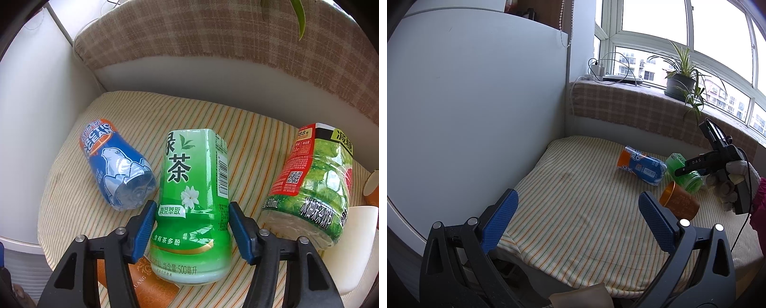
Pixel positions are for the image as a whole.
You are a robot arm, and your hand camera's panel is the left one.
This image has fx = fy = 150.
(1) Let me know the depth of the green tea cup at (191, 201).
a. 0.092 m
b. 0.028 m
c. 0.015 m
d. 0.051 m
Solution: a
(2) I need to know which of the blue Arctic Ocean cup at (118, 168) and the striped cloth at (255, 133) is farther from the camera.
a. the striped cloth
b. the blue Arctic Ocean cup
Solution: a
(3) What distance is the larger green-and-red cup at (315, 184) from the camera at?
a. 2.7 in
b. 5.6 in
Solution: a
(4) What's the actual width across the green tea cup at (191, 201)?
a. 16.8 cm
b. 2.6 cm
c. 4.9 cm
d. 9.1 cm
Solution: c
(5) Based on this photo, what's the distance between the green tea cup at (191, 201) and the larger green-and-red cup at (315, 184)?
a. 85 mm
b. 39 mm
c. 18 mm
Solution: a
